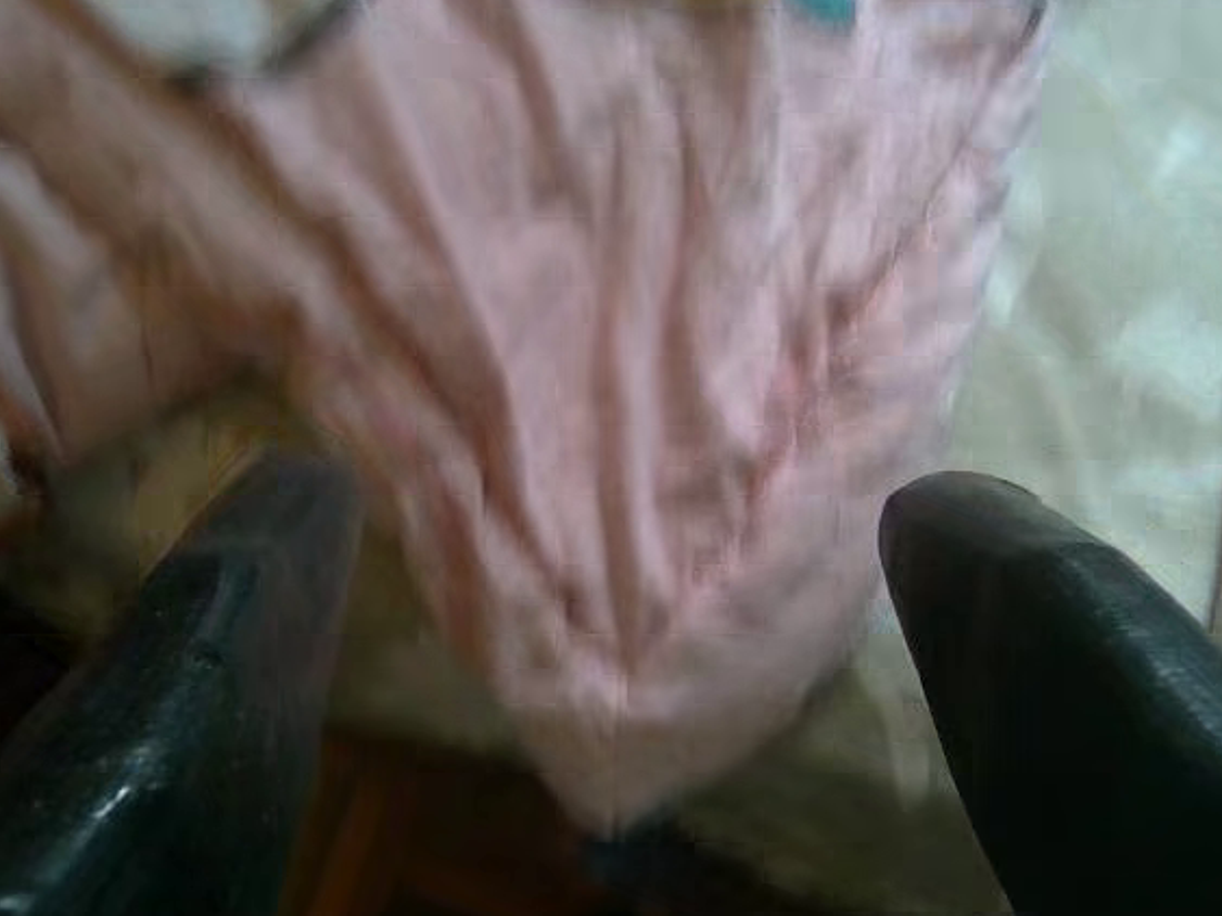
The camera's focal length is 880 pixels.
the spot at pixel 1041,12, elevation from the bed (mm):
52
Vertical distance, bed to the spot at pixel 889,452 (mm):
27
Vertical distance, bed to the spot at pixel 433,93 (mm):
63
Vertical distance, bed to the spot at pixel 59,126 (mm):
75
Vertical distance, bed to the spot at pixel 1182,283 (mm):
0
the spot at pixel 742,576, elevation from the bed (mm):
16
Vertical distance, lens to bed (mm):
289
